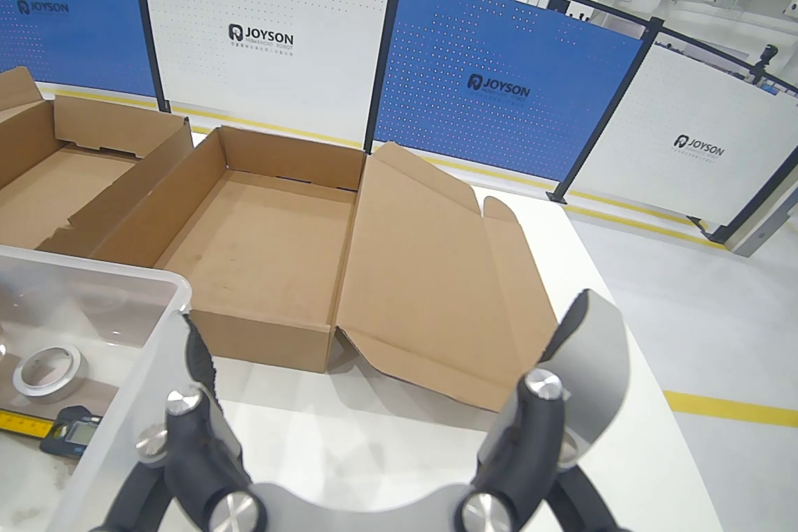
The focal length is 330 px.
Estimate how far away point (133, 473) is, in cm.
7.6
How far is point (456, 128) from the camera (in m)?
2.22
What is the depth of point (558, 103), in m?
2.02
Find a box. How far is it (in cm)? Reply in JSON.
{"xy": [293, 242], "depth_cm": 41.7}
